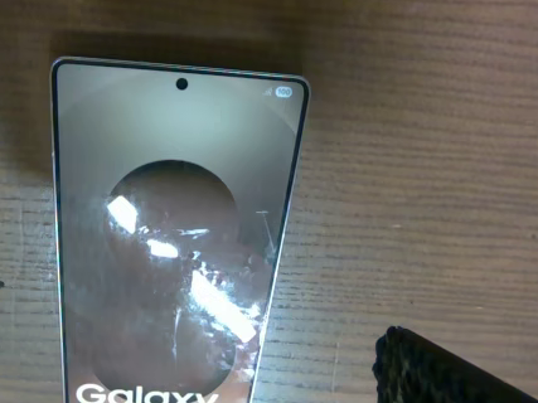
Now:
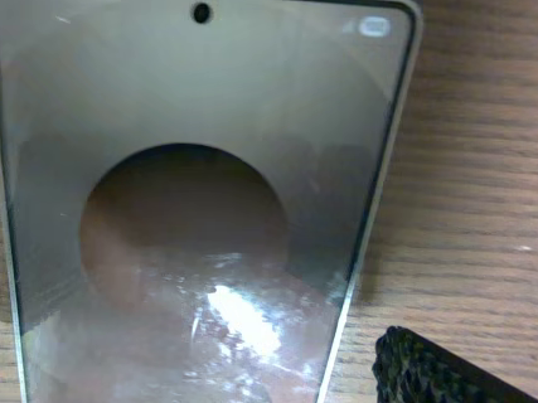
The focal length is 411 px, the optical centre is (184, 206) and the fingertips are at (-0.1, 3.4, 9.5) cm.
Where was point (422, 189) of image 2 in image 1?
[326, 187]
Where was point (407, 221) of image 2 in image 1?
[317, 208]
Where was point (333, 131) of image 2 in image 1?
[262, 152]
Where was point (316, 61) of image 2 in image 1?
[250, 111]
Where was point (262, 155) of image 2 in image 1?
[220, 168]
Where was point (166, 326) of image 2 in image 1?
[160, 279]
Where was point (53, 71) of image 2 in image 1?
[92, 117]
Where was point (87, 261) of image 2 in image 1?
[108, 234]
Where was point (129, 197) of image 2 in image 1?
[137, 192]
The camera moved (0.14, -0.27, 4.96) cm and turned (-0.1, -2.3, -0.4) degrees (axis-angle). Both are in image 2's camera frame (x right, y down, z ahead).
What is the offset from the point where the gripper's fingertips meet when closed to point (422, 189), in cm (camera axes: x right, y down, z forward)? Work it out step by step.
Match in image 1: (326, 187)
Lens distortion: small
Corrected for the turn = (326, 187) rotated by (0.1, 2.3, 0.4) degrees = (345, 187)
Shift in x = 345 - 422 = -77 px
Pixels from centre = 345 - 184 = 161 px
Depth = (focal length * move right - pixels from centre * move ahead) / shift = (411 * 0.14 - 161 * 4.96) / (-77) = (57.54 - 798.56) / (-77) = -741.02 / (-77) = 9.6 cm
Right of the camera = (x - centre x) * depth / focal length = (422 - 184) * 9.6 / 411 = 5.6 cm
Down from the camera = (y - centre y) * depth / focal length = (189 - 206) * 9.6 / 411 = -0.4 cm
From the fingertips = (right, down, depth) - fingertips = (5.6, -0.4, 9.6) - (-0.1, 3.4, 9.5) = (5.7, -3.8, 0.1) cm
Would closing now pinch that exact spot? no
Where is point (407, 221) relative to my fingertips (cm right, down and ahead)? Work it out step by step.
Match in image 1: (317, 208)
Lens distortion: small
Corrected for the turn = (317, 208) rotated by (0.1, 2.3, 0.4) degrees = (335, 208)
Shift in x = 335 - 407 = -72 px
Pixels from centre = 335 - 184 = 151 px
Depth = (focal length * move right - pixels from centre * move ahead) / shift = (411 * 0.14 - 151 * 4.96) / (-72) = (57.54 - 748.96) / (-72) = -691.42 / (-72) = 9.6 cm
Right of the camera = (x - centre x) * depth / focal length = (407 - 184) * 9.6 / 411 = 5.2 cm
Down from the camera = (y - centre y) * depth / focal length = (221 - 206) * 9.6 / 411 = 0.4 cm
From the fingertips = (right, down, depth) - fingertips = (5.2, 0.4, 9.6) - (-0.1, 3.4, 9.5) = (5.3, -3.0, 0.1) cm
Would closing now pinch that exact spot? no
